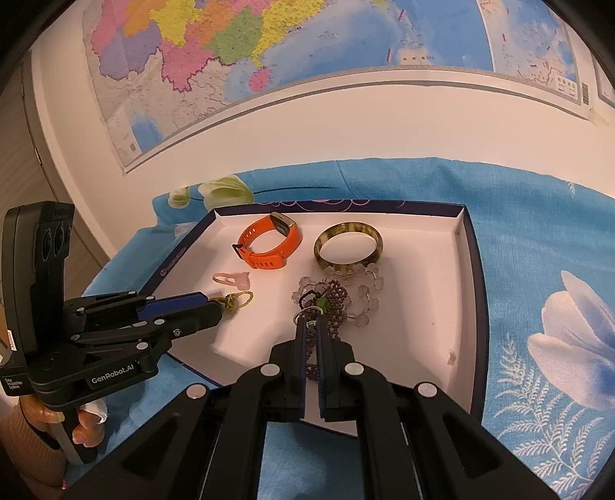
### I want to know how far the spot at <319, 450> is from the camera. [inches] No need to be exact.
4 in

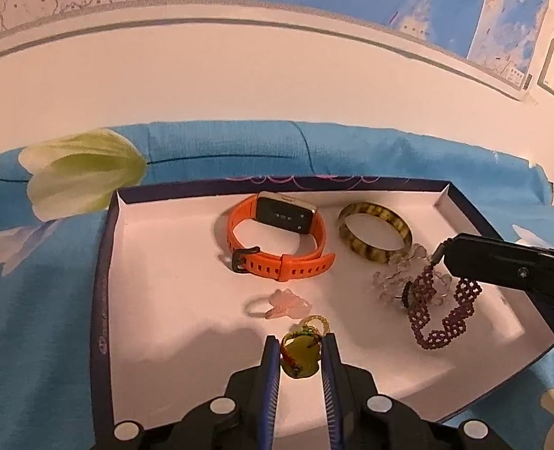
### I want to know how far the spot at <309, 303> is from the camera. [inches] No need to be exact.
7 in

